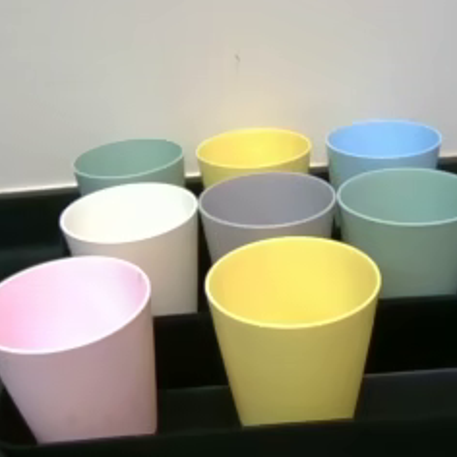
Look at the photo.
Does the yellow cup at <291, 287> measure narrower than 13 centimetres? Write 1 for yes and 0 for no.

1

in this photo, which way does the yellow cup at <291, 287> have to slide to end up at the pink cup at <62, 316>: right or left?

left

